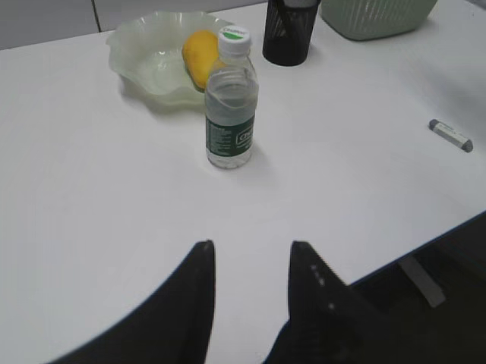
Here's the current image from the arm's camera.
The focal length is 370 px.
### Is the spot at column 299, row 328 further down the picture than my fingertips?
Yes.

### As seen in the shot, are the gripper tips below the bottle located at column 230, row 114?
Yes.

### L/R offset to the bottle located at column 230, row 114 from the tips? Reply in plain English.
To line the gripper up with the bottle located at column 230, row 114, it needs to move 18 millimeters to the left.

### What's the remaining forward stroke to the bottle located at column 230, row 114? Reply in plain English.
The gripper's remaining advance to be level with the bottle located at column 230, row 114 is 287 millimeters.

